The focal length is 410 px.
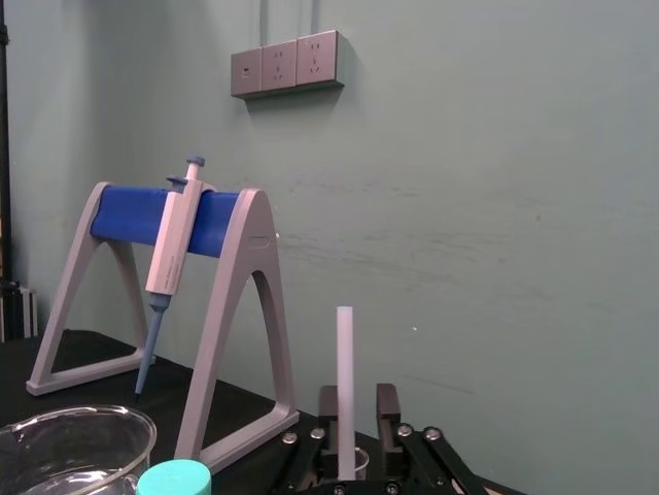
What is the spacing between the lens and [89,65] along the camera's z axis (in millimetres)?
1225

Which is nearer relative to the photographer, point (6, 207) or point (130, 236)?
point (130, 236)

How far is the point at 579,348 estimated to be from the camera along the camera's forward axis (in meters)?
0.579

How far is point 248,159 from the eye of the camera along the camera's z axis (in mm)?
901

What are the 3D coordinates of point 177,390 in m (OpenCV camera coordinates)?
(-0.212, 0.185, 0.547)

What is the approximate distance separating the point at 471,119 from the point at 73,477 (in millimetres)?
650

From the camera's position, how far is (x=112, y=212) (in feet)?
1.706

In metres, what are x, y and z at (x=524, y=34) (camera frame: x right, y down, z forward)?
(0.281, -0.323, 0.591)

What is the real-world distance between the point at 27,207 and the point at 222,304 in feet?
5.176

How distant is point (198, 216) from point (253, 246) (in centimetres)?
7.8

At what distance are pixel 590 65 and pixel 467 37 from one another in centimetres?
18.3

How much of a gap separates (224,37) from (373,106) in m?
0.432

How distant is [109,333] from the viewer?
1.263 meters

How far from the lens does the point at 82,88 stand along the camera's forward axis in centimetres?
125.6

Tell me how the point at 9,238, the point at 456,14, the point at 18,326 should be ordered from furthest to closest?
the point at 18,326 > the point at 9,238 > the point at 456,14

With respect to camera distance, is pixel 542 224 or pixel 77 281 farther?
pixel 542 224

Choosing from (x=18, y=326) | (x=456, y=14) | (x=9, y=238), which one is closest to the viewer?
(x=456, y=14)

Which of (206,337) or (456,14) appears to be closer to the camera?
(206,337)

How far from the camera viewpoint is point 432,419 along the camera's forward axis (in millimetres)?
704

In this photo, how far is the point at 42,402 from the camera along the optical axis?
1.634 ft

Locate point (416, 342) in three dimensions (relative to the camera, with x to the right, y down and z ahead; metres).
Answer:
(0.146, 0.156, 0.713)

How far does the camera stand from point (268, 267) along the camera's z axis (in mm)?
420

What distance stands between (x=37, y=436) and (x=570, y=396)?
25.10 inches
